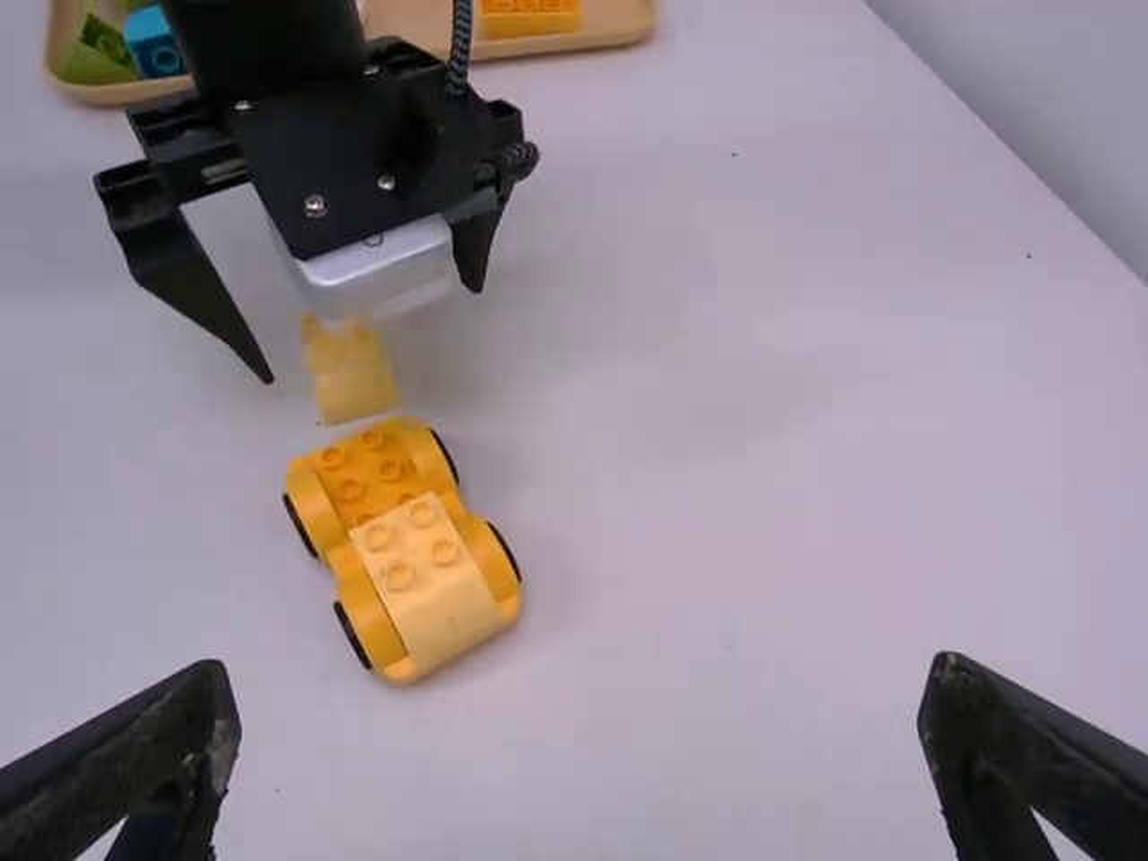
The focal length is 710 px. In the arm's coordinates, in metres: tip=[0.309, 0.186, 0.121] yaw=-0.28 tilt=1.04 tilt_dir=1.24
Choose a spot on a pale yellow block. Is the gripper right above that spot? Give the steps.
Pale yellow block: pixel (420, 565)
Spot straight below the gripper: (543, 818)
Error right in the picture ≈ -0.044 m
Error up in the picture ≈ 0.069 m
Picture right, in the arm's axes = (cos(yaw), sin(yaw)) = (cos(-0.28), sin(-0.28)) = (0.961, -0.276)
Picture up, in the arm's axes = (-sin(yaw), cos(yaw)) = (0.276, 0.961)
Move = error right · picture right + error up · picture up = -0.044 · (0.961, -0.276) + 0.069 · (0.276, 0.961) = (-0.023, 0.078) m
New position = tip + move = (0.309, 0.186) + (-0.023, 0.078) = (0.286, 0.264) m
Distance to move = √((-0.023)² + 0.078²) = 0.081 m
Lined up (within 0.02 m)? 0.081 ≥ 0.02, so no
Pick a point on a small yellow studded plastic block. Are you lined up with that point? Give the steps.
Small yellow studded plastic block: pixel (348, 363)
Spot straight below the gripper: (543, 818)
Error right in the picture ≈ -0.086 m
Error up in the picture ≈ 0.164 m
Picture right, in the arm's axes = (cos(yaw), sin(yaw)) = (cos(-0.28), sin(-0.28)) = (0.961, -0.276)
Picture up, in the arm's axes = (-sin(yaw), cos(yaw)) = (0.276, 0.961)
Move = error right · picture right + error up · picture up = -0.086 · (0.961, -0.276) + 0.164 · (0.276, 0.961) = (-0.037, 0.181) m
New position = tip + move = (0.309, 0.186) + (-0.037, 0.181) = (0.272, 0.367) m
Distance to move = √((-0.037)² + 0.181²) = 0.185 m
Lined up (within 0.02 m)? 0.185 ≥ 0.02, so no
